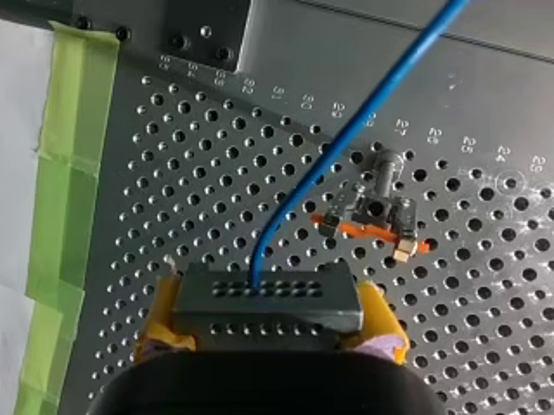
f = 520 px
Depth check: is the point at column 542, row 175 in front of the point at column 57, row 121 from the camera's point of view? yep
camera to the perforated metal table near column 497, row 286 distance pls
Round it. 33 cm
Could you tell me how far apart the point at column 6, row 38 and the perforated metal table near column 497, row 286 really are? Round it. 38 cm
Identify whichever of the point at column 180, row 260 and the point at column 430, row 95 lies farther from the camera. the point at column 180, row 260
I'm wondering how far the point at column 291, row 242 is from the point at column 57, row 121. Round it. 19 cm
The point at column 291, row 242 — depth? Round it. 36 cm
